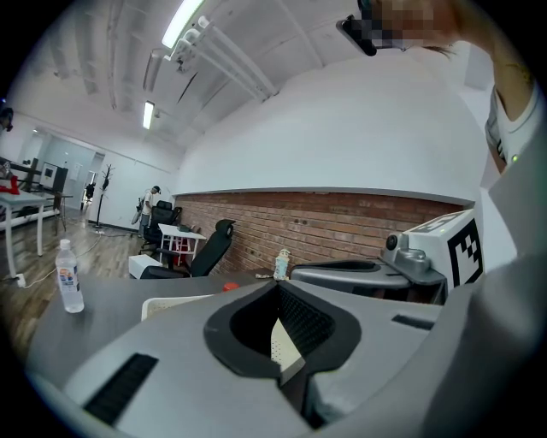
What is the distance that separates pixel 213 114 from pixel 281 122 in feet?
7.035

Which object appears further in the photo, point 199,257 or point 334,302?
point 199,257

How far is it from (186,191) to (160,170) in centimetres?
216.5

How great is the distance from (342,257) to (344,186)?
0.449 meters

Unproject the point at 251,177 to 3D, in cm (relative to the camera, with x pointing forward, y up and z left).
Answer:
(122.5, 40.0, 22.5)

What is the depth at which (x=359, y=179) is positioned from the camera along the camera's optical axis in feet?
2.188

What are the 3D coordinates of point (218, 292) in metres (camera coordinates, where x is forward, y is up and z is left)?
(0.550, -0.360, 0.273)

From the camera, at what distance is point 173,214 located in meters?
2.673

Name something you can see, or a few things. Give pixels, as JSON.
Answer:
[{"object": "red cap", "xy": [232, 287]}]

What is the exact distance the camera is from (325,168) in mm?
804

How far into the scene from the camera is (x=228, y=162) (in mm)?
1573

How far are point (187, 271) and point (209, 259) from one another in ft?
4.826

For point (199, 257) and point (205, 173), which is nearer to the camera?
point (199, 257)

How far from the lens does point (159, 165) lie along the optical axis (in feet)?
10.448

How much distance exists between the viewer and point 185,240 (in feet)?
7.220

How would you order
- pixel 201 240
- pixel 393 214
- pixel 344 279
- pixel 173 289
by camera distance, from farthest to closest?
pixel 201 240, pixel 393 214, pixel 173 289, pixel 344 279

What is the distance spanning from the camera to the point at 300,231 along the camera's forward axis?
97.0 cm

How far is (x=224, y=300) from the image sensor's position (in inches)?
2.79
